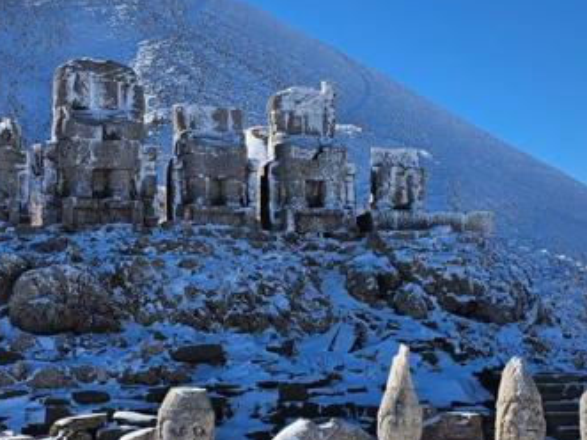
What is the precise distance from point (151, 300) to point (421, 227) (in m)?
7.65

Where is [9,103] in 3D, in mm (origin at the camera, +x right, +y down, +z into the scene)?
(-12204, -4978, 44644)

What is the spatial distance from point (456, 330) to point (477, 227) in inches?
190

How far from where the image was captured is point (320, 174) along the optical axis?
79.9ft

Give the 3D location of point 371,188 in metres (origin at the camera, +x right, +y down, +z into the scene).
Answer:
(1.94, -0.76, 25.55)

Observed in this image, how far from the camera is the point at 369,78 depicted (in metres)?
61.0

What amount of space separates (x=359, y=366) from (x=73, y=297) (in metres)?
5.54

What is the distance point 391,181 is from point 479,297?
419 cm

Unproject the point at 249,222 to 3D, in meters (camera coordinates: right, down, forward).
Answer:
(-1.00, 0.07, 23.33)

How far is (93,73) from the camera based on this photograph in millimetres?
23332

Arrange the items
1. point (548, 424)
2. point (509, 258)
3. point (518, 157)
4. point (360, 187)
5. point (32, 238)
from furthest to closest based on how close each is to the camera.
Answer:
point (518, 157) > point (360, 187) > point (509, 258) > point (32, 238) > point (548, 424)

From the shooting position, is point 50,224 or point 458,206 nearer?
point 50,224

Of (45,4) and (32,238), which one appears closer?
(32,238)

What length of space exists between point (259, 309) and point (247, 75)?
32980 millimetres

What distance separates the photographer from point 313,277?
865 inches

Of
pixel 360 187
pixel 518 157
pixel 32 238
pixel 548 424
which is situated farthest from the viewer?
pixel 518 157

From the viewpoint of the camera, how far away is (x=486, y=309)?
22.2 meters

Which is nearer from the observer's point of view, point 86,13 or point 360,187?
point 360,187

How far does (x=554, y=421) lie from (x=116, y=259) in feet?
29.8

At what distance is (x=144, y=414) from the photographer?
16248 mm

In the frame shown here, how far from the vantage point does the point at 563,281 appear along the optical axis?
2560cm

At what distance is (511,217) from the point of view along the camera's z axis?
141 ft

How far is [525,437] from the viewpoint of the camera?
543 inches
